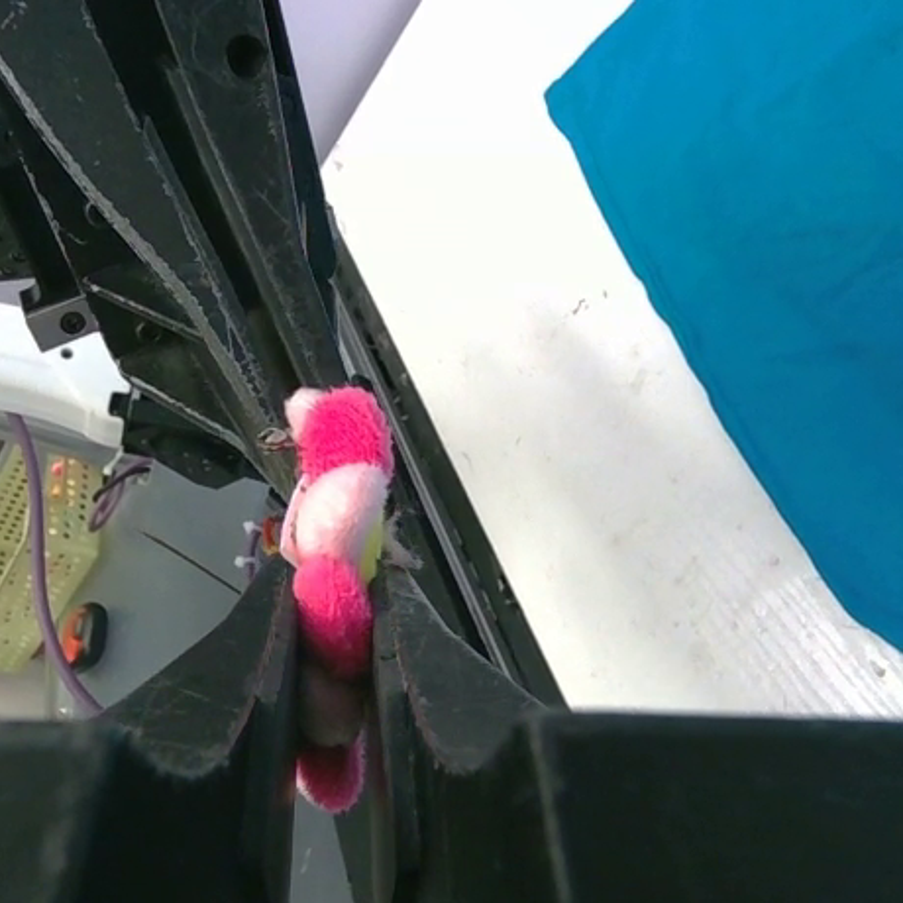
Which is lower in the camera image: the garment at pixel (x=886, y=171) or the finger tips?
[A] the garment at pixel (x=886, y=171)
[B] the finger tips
B
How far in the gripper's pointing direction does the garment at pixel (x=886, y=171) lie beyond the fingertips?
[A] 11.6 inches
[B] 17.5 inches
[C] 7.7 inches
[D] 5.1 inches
C
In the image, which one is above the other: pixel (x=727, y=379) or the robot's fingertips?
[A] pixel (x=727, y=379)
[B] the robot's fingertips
A
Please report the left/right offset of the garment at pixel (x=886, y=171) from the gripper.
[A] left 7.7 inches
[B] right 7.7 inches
B
